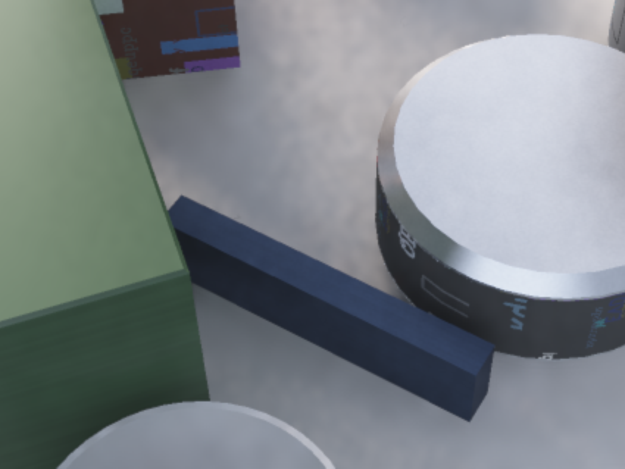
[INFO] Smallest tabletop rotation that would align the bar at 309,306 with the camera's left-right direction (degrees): 32
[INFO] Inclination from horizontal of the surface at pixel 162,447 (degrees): 90
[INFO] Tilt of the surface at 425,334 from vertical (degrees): 90
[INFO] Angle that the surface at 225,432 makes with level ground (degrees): 90
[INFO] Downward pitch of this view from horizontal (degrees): 53
